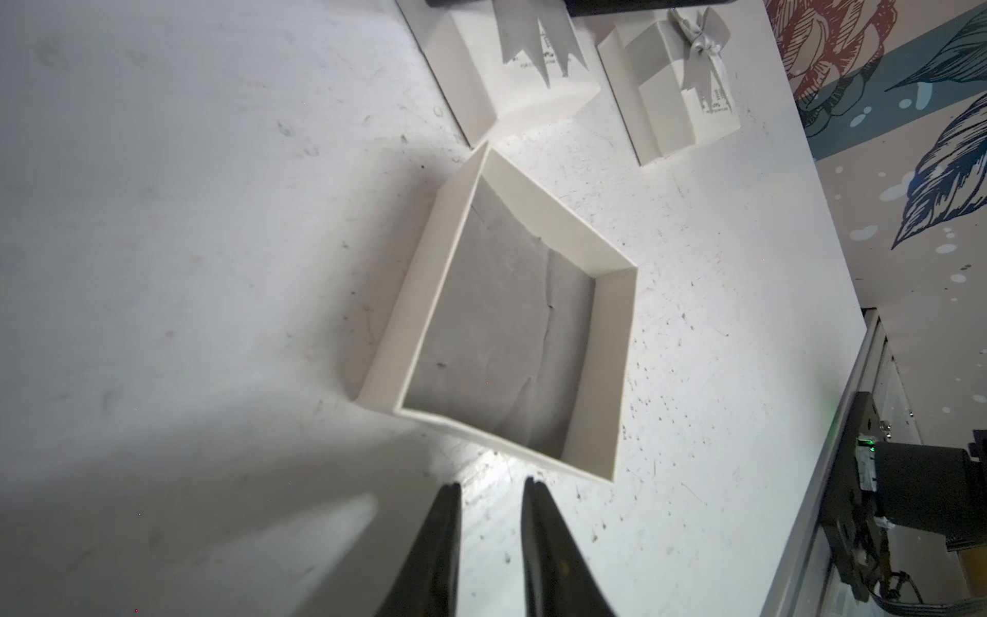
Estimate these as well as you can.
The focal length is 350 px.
Q1. If you edit the photo so the grey foam insert at (x=498, y=367) and the silver bow at (x=707, y=35) trade places, would the silver bow at (x=707, y=35) then be on the right or left of the grey foam insert at (x=498, y=367)?
a. left b. right
A1. a

Q2. Claim one: the silver bow at (x=707, y=35) sits left of the grey foam insert at (x=498, y=367). Claim two: the silver bow at (x=707, y=35) sits right of the grey foam insert at (x=498, y=367). Which claim is true, the first claim or the second claim?
a. the first claim b. the second claim
A2. b

Q3. A shout from the camera bounces off each object. Which of the grey foam insert at (x=498, y=367) or the silver bow at (x=707, y=35) sends its echo back quicker?
a. the grey foam insert b. the silver bow
A3. a

Q4. Would the grey foam insert at (x=498, y=367) need a longer hook than the silver bow at (x=707, y=35) to pull it in to the camera?
a. no b. yes
A4. a

